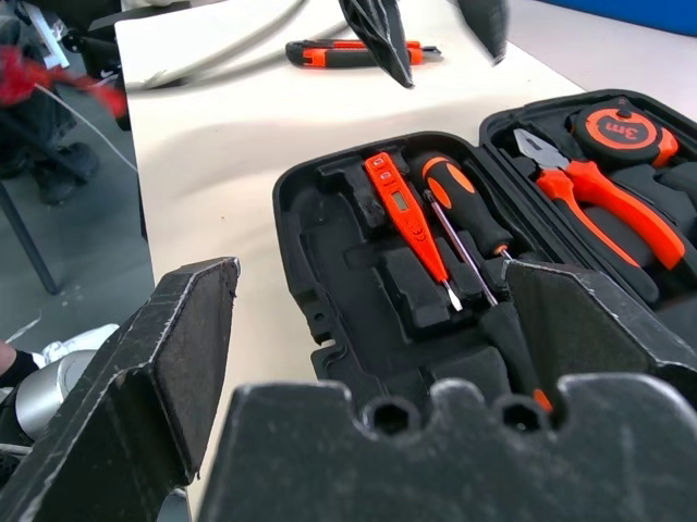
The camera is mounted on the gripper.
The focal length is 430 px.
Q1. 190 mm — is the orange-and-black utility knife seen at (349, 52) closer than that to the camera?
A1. no

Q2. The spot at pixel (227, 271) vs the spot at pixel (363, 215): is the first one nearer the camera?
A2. yes

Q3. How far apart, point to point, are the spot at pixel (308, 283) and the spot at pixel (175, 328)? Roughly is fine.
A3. The vector from the spot at pixel (308, 283) to the spot at pixel (175, 328) has a length of 158 mm.

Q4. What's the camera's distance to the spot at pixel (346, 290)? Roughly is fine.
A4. Measured from the camera, the spot at pixel (346, 290) is 235 mm away.

